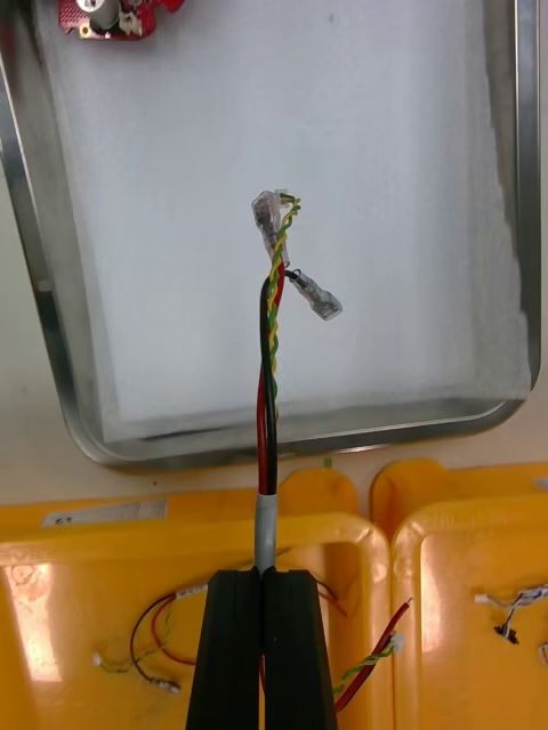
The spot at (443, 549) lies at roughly 30 cm from the camera.
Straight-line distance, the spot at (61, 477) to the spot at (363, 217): 24 cm.
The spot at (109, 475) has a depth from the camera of 29 cm.
